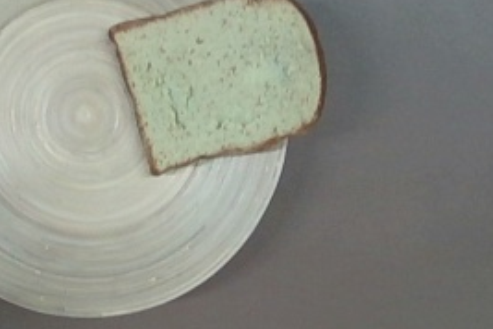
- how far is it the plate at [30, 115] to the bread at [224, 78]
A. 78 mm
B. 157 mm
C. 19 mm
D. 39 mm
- B.
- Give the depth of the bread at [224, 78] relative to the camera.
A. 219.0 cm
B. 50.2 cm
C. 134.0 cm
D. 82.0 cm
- B.
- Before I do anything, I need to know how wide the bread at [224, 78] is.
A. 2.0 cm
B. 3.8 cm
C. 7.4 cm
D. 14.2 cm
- D.
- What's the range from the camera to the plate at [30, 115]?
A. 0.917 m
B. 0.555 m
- B.
